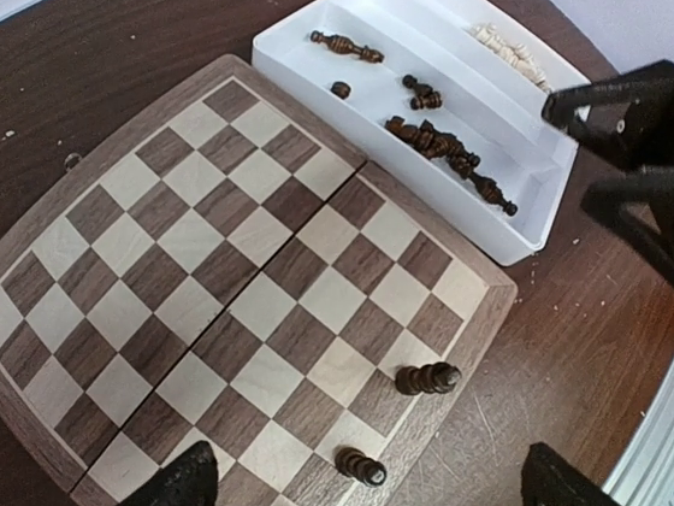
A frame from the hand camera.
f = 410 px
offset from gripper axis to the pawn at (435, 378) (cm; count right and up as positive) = 3.1, -4.5
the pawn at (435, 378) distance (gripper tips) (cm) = 10.3
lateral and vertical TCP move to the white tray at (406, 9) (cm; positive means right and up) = 3.6, 17.3
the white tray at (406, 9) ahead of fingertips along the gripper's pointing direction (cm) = 38.0
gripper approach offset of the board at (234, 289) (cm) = 13.2
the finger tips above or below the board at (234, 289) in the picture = below
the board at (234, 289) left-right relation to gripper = left
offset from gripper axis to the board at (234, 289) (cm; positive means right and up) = -7.8, -2.1
